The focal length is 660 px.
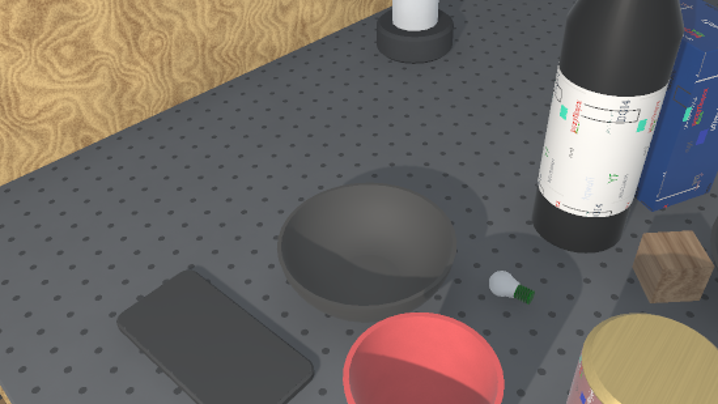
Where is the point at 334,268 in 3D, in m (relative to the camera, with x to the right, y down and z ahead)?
(-0.020, 0.054, 0.538)

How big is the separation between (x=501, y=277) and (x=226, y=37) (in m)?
0.427

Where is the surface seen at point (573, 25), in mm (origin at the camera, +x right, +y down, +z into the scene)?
(145, -119, 448)

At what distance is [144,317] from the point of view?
1.645 feet

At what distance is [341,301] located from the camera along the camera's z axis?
511 mm

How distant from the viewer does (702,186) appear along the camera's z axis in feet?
1.924

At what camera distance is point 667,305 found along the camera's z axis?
0.504 meters

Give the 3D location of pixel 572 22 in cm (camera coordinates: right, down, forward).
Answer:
(14.4, -12.1, 44.9)

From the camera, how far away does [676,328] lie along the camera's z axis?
352 mm

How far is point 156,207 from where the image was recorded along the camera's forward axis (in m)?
0.609

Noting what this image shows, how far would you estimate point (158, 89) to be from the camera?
71.5 cm

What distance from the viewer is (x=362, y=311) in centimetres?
45.2

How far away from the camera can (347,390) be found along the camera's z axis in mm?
330
